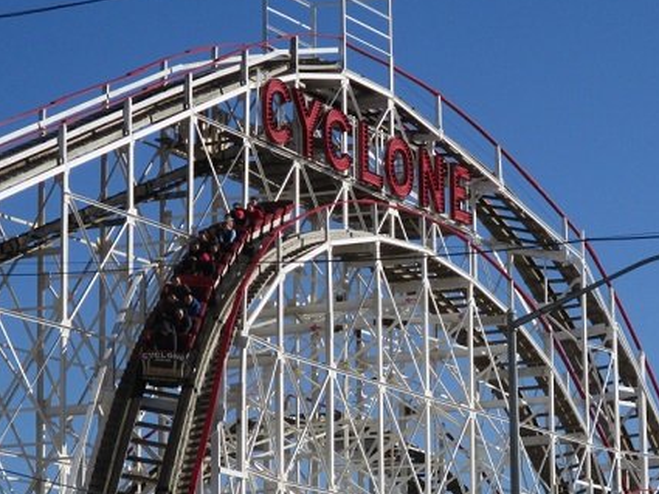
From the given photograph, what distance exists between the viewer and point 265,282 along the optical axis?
47.1 m

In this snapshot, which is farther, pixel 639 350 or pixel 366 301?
pixel 639 350

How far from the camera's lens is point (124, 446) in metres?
41.9

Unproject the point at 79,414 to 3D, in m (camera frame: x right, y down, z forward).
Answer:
(-4.45, 2.99, 43.51)

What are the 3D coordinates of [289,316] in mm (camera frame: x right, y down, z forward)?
(-865, 1498, 52213)

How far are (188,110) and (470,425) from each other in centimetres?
1100

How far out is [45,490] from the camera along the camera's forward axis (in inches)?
1618

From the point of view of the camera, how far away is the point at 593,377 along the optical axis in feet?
203

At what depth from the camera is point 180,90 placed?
153ft

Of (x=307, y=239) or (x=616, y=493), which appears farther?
(x=616, y=493)

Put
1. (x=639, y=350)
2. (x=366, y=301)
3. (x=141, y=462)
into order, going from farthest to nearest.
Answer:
(x=639, y=350)
(x=366, y=301)
(x=141, y=462)

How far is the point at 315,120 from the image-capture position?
49842mm

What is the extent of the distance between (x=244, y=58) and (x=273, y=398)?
11911mm

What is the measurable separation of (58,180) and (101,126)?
1.57 meters

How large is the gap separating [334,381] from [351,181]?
535 cm

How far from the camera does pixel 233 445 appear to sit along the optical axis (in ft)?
169

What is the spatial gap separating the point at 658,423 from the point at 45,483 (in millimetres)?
25304

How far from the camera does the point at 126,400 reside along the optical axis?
42764mm

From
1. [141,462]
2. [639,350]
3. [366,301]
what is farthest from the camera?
[639,350]

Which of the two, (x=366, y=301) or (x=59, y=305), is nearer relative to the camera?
(x=59, y=305)

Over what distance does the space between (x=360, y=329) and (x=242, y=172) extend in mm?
5959

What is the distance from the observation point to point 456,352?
55160 millimetres

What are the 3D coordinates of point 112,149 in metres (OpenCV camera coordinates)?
(-3.92, -1.77, 44.05)
